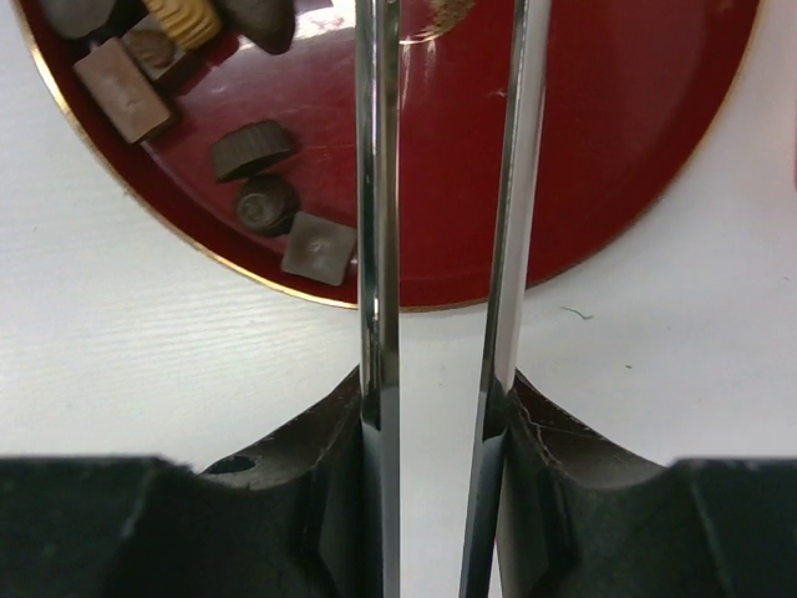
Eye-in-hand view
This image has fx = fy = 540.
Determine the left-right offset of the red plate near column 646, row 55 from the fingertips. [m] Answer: Right 0.095m
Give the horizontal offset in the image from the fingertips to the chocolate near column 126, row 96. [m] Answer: Left 0.127m
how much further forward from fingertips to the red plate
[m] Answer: About 0.159m
